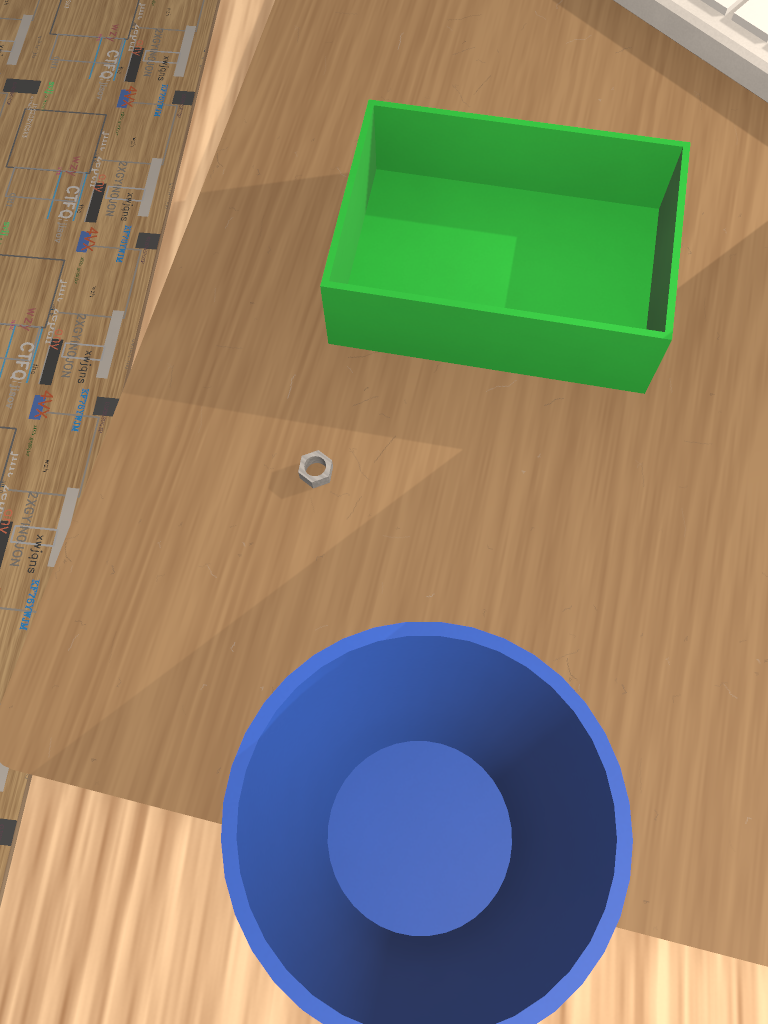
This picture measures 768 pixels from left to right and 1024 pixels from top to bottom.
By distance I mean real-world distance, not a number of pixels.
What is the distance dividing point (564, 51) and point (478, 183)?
7.4 cm

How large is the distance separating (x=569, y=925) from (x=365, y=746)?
7.8cm

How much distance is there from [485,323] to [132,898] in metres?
0.191

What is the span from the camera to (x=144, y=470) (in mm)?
290

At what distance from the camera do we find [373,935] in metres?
0.226

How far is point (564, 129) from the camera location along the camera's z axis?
0.296 meters

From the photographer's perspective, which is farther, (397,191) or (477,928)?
(397,191)

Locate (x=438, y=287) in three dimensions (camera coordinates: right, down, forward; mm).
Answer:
(18, -76, 309)

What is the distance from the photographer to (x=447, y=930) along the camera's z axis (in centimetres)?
23.7

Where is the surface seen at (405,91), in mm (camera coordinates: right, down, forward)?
(8, -158, 345)

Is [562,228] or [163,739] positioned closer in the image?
[163,739]

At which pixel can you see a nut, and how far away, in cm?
(312,460), 28.8 cm

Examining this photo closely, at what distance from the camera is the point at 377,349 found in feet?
0.994

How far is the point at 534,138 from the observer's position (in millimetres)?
301

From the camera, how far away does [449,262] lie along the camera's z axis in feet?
1.027

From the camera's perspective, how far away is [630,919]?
0.241 metres

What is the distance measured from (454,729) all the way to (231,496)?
4.00 inches

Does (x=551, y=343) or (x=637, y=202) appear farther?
(x=637, y=202)
